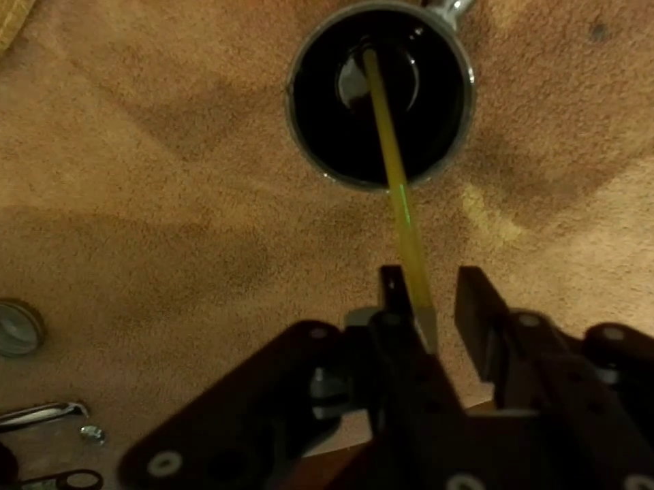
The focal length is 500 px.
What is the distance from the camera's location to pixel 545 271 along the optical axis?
12.17 inches

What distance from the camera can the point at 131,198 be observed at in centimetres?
31.1

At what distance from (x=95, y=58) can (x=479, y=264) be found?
0.25m

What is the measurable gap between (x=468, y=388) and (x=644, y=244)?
0.15 m

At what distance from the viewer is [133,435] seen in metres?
0.39

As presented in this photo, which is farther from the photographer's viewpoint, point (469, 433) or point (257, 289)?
point (257, 289)

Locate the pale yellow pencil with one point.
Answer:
(402,211)

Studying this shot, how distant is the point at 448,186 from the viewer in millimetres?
293

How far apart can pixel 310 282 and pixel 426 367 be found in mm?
226

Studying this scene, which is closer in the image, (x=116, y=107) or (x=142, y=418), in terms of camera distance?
(x=116, y=107)

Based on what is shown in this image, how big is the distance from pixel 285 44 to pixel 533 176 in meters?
0.16

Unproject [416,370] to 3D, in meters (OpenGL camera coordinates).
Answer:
(0.018, -0.025, -0.098)

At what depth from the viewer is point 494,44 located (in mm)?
262

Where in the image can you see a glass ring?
(8, 327)

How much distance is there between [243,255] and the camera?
0.32 metres

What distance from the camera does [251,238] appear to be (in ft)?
1.03

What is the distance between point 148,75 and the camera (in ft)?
0.93

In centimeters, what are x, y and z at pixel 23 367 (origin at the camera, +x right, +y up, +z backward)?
(-22.0, -8.9, -36.7)

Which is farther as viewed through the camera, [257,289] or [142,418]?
[142,418]
